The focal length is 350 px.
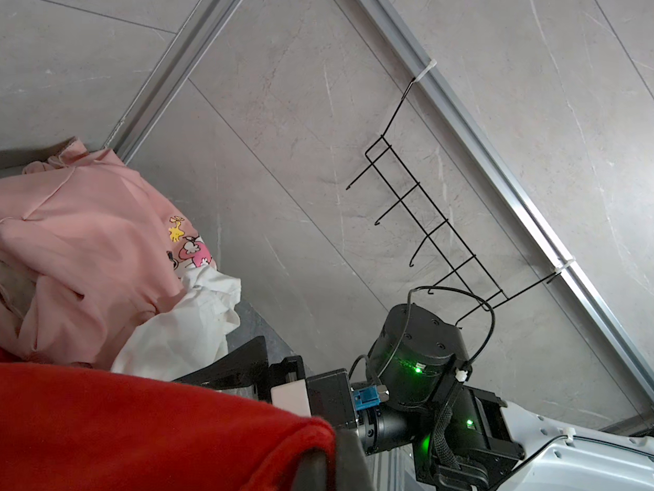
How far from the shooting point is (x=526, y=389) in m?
0.68

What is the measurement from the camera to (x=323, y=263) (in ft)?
2.25

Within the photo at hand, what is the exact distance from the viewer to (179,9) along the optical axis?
51.4 centimetres

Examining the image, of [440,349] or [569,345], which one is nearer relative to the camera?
[440,349]

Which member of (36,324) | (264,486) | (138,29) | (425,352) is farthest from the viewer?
(138,29)

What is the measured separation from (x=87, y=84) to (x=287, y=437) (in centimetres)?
56.1

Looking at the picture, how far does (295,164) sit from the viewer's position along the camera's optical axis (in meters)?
0.63

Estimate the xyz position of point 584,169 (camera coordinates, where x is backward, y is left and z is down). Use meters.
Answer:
(-0.538, -0.397, -0.108)

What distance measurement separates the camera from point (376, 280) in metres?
0.67

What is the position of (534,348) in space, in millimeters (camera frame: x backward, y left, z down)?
(-652, -392, 182)

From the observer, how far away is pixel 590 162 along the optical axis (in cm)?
53.4

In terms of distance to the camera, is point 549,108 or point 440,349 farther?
point 549,108

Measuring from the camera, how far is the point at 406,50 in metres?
0.51

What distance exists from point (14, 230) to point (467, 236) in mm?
601

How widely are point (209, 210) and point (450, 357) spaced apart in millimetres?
560

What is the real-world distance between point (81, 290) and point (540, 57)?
0.64m

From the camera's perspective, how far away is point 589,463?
28.0cm

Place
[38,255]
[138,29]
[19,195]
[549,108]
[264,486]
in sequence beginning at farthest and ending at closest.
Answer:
[549,108] → [138,29] → [19,195] → [38,255] → [264,486]

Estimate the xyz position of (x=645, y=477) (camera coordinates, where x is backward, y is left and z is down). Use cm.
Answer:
(-27.9, -26.2, 17.8)

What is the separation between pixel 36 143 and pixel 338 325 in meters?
0.56

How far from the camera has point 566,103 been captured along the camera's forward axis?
0.52 metres

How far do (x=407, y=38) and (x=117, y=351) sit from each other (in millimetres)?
515
